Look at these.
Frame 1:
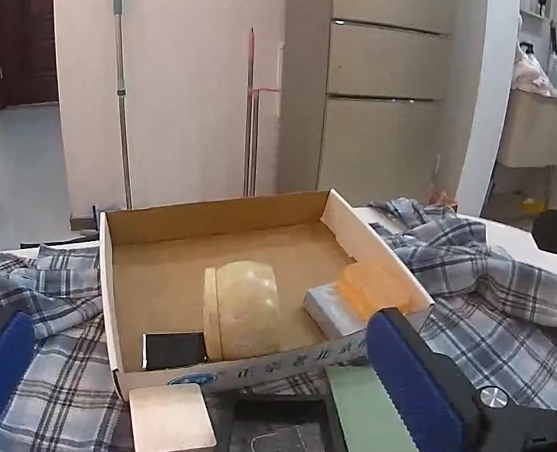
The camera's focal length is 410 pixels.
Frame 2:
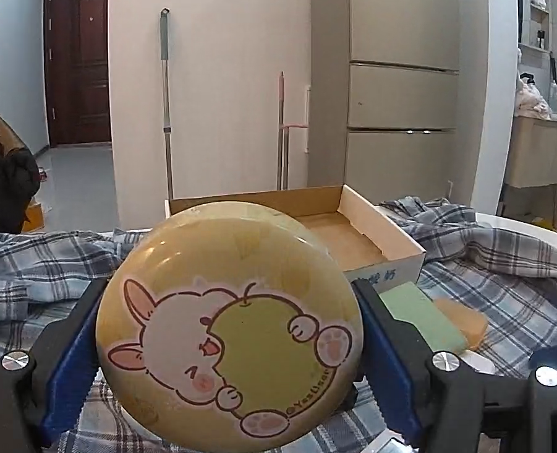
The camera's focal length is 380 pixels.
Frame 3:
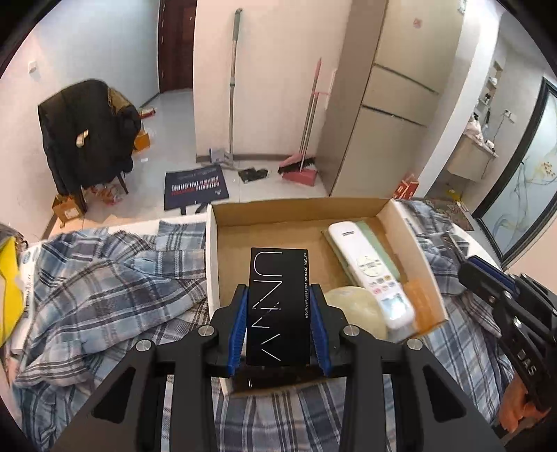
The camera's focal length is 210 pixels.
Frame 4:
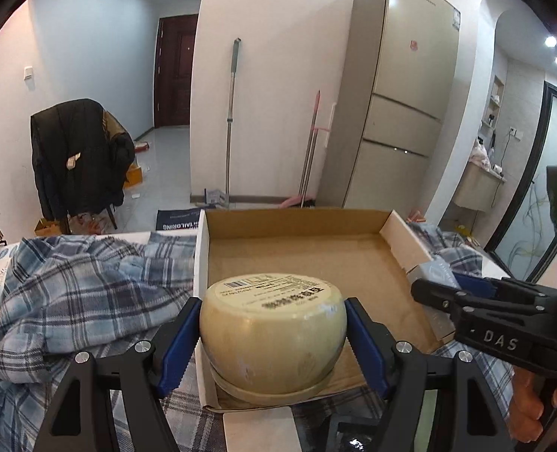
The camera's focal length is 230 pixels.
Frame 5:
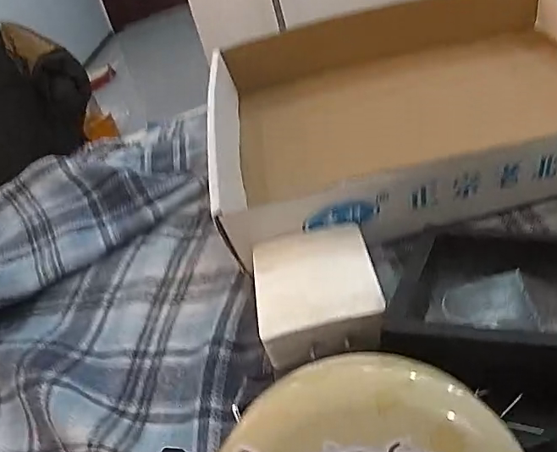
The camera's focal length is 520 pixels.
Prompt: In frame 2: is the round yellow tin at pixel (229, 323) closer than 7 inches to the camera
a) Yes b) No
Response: a

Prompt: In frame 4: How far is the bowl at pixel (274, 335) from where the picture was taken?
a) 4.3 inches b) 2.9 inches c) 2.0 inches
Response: b

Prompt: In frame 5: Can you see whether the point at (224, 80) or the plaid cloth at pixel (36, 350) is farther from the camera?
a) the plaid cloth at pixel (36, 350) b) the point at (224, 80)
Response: b

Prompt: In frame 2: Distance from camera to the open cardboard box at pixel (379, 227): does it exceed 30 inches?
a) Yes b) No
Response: b

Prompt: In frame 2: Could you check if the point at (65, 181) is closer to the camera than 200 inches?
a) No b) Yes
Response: b

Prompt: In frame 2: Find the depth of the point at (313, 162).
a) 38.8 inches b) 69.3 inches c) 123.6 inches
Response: b

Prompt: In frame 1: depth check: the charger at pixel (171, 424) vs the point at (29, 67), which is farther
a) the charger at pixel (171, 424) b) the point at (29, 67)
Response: b

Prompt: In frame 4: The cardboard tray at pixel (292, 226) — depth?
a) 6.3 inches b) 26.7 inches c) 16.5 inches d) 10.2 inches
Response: d

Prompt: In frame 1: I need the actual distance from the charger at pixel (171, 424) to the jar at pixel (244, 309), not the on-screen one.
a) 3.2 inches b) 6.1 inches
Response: a

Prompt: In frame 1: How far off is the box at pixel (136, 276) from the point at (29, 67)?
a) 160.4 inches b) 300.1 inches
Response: a

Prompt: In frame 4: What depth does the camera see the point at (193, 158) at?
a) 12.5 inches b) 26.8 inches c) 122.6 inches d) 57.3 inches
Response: d

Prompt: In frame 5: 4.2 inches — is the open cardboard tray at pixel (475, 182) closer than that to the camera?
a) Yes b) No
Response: b

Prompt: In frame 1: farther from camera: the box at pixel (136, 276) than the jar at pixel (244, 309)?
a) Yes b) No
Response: a

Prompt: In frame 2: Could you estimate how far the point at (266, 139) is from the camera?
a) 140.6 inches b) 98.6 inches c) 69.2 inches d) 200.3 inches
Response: c

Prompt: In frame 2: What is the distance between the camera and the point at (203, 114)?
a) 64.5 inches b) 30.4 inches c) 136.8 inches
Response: a

